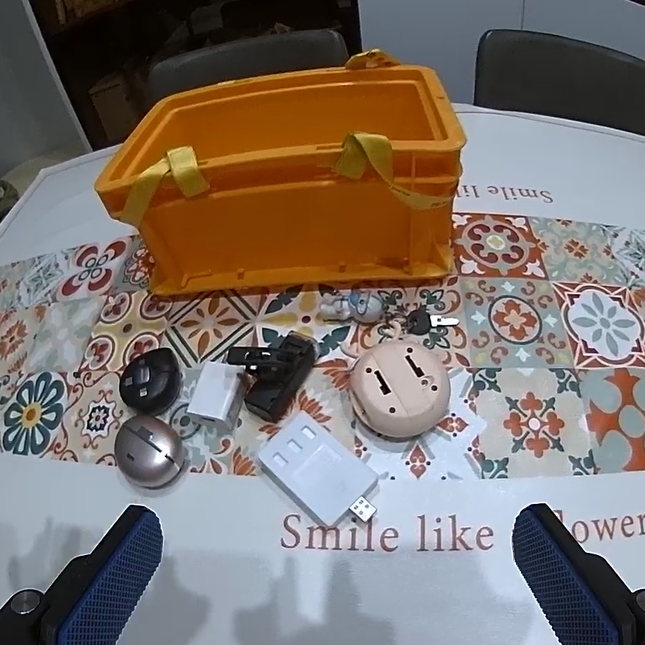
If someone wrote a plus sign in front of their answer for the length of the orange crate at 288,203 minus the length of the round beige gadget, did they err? no
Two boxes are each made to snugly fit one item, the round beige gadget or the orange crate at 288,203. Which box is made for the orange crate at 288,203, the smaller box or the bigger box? the bigger box
